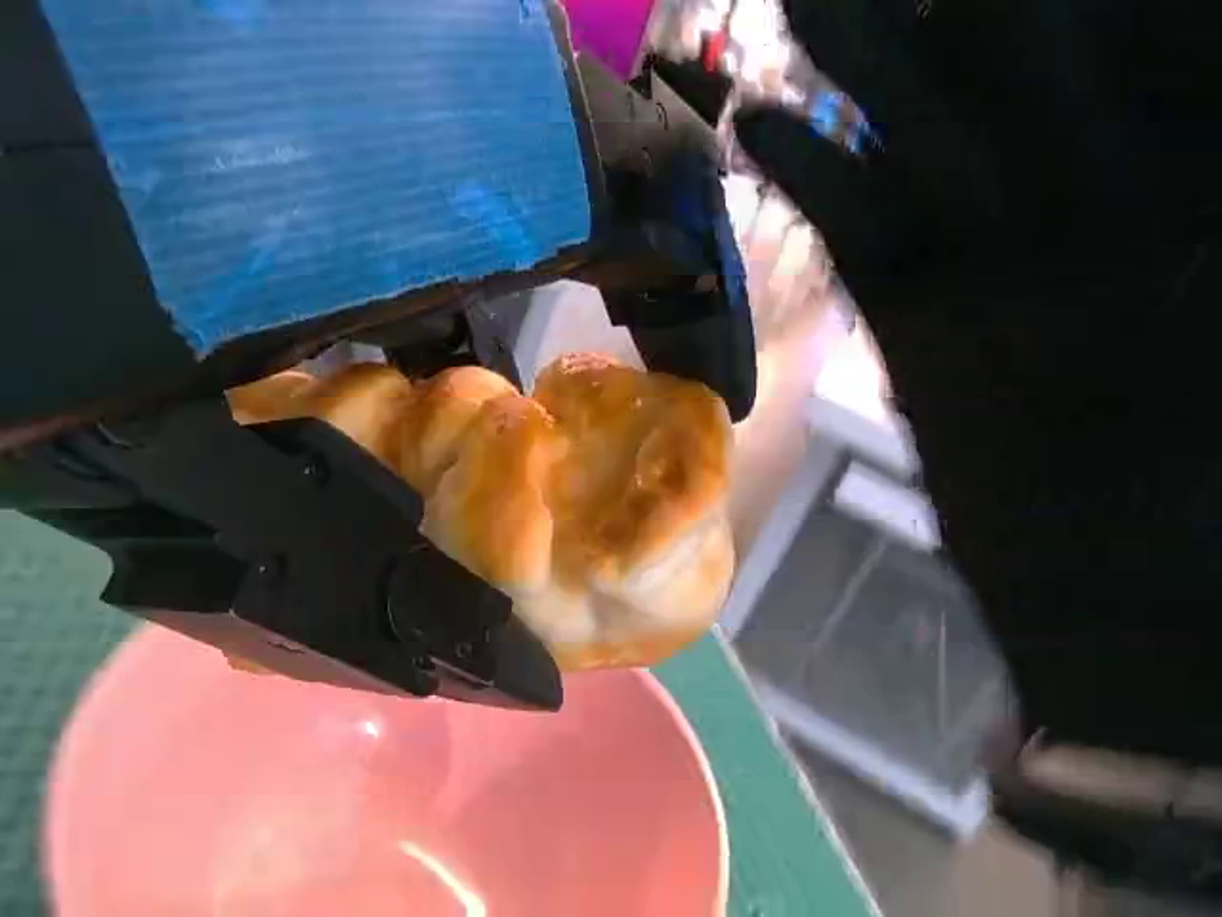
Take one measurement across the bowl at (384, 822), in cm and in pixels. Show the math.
Real span ~ 19.5 cm
Opposite edges: (50, 770), (707, 770)
Apparent span = 707 - 50 = 657 px
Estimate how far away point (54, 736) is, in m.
0.284
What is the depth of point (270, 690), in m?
0.268
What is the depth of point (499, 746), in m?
0.304
